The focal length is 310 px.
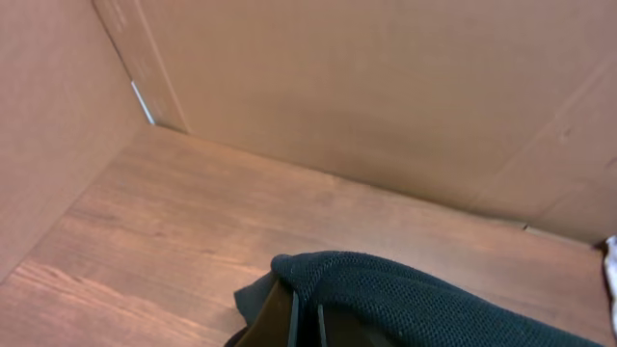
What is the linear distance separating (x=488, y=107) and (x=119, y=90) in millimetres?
712

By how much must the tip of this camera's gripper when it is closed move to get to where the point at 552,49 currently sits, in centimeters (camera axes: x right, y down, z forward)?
(30.5, -19.0, 29.2)

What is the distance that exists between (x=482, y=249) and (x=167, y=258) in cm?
62.0

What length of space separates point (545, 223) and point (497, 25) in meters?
0.482

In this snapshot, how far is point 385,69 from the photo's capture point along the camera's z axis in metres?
0.476

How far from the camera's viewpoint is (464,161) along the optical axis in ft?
1.899

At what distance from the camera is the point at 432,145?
0.568 meters

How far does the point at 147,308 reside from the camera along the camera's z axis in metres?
0.532

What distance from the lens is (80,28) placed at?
1.782 feet

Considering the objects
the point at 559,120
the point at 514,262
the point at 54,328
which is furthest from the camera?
the point at 514,262

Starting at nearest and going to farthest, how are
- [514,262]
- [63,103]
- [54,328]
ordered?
[54,328]
[63,103]
[514,262]

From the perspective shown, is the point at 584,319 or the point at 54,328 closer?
the point at 54,328

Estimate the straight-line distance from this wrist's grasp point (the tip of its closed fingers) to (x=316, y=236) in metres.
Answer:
0.542

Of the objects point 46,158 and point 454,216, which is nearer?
point 46,158

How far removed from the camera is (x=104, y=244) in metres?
0.594

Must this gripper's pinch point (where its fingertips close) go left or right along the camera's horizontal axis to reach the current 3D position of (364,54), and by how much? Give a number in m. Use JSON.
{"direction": "right", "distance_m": 0.083}

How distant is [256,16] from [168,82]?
28.2 cm

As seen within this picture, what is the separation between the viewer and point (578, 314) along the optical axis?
0.564m

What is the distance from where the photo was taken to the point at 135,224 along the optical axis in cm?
62.4

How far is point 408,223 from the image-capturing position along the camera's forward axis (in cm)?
65.9

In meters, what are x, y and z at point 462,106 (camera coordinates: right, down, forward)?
(0.238, -0.106, 0.486)

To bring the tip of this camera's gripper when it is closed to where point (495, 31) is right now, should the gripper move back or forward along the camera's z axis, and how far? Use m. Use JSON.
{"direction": "forward", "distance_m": 0.293}

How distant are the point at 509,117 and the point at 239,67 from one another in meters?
0.451

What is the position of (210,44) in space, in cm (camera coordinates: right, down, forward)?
(-17.0, -22.2, 53.5)

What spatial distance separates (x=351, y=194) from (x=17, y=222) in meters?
0.625

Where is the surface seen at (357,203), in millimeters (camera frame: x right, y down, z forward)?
(102, 64, 680)
